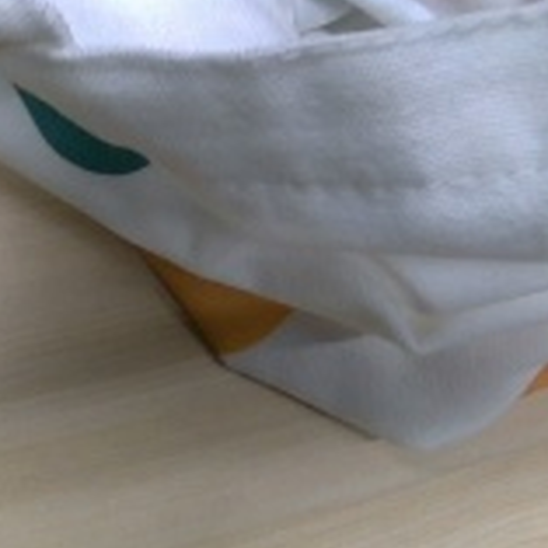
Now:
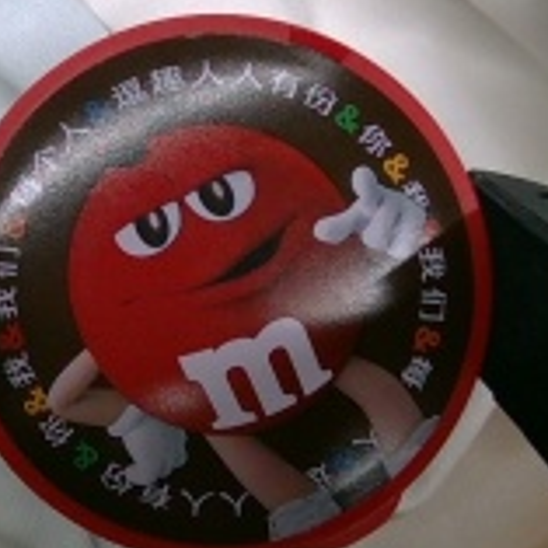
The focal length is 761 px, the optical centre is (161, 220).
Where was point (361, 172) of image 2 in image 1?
out of view
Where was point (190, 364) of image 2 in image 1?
out of view
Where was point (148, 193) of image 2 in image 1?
out of view
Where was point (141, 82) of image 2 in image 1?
out of view
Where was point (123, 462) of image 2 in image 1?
out of view
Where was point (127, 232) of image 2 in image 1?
out of view
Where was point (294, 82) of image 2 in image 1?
out of view
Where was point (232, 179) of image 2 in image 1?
out of view
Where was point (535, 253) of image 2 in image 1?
on the gripper
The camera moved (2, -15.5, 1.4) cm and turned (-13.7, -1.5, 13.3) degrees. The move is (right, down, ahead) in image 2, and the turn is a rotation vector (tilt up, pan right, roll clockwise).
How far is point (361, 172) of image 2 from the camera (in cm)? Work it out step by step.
In image 1: out of view, so can't triangulate
Estimated depth ≈ 8.3 cm
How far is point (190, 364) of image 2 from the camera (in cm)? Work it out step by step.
In image 1: out of view, so can't triangulate
Estimated depth ≈ 8.2 cm
